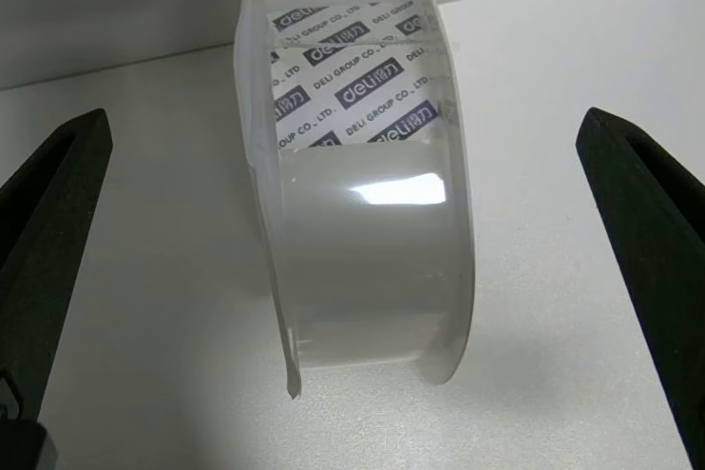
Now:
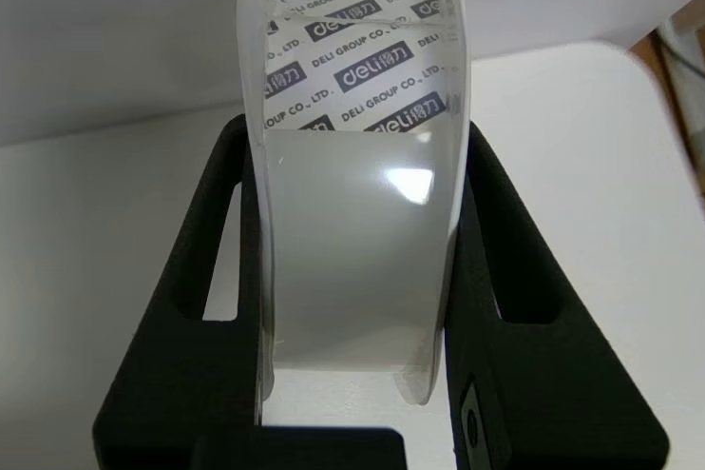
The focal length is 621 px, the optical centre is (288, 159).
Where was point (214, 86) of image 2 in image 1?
[188, 22]
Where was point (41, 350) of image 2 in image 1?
out of view
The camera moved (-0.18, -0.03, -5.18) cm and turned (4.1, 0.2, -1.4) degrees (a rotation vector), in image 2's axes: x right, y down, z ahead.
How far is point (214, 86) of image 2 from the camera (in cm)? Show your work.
Match in image 1: (188, 22)
Lens distortion: small
Without the rotation = (188, 22) rotated by (-4.1, -0.2, 1.4) degrees = (190, 66)
Shift in x = 190 - 214 = -24 px
Pixels from centre = 190 - 288 = -98 px
Depth = (focal length * move right - pixels from centre * move ahead) / shift = (621 * (-0.18) - (-98) * (-5.18)) / (-24) = (-111.78 - 507.64) / (-24) = -619.42 / (-24) = 25.8 cm
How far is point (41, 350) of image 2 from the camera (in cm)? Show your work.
Match in image 1: out of view, so can't triangulate
Depth by eye ~ 24.5 cm
